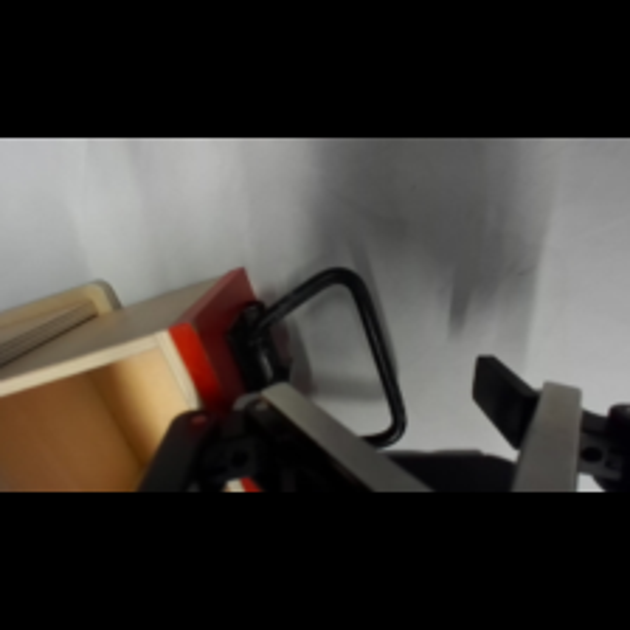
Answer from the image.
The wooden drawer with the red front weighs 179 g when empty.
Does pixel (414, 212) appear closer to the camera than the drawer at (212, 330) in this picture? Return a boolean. False
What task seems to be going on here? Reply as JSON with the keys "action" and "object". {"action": "opening or closing", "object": "drawer"}
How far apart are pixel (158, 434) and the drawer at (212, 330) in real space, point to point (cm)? About 14.4 cm.
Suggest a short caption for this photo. Gripper beside an open wooden drawer
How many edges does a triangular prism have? A triangular prism has nine edges.
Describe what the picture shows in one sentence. A robot-style gripper with two jaws is near an open wooden drawer that has a red front and a black handle, above a pale grey surface.
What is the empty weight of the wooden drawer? 179 g
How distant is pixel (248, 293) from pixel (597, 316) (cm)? About 18.7 cm.
